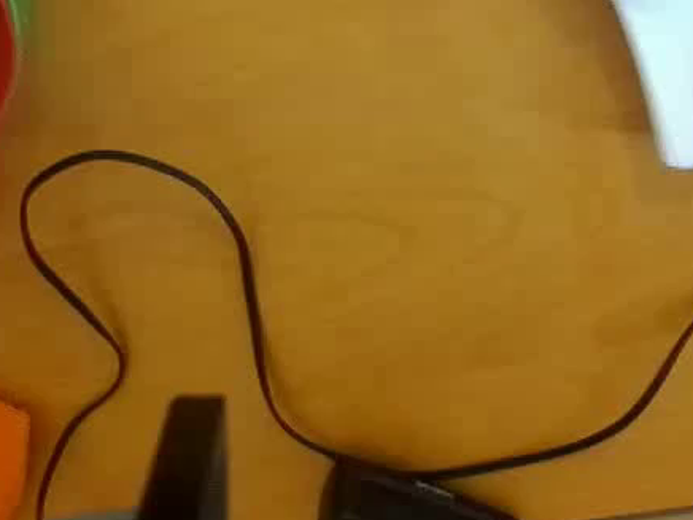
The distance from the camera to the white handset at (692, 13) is 0.435 m.
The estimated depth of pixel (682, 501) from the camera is 0.591 m.
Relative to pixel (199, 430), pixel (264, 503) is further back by 0.486 m.
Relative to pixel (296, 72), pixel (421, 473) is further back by 0.102 m.
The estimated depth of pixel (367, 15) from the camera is 0.483 m.
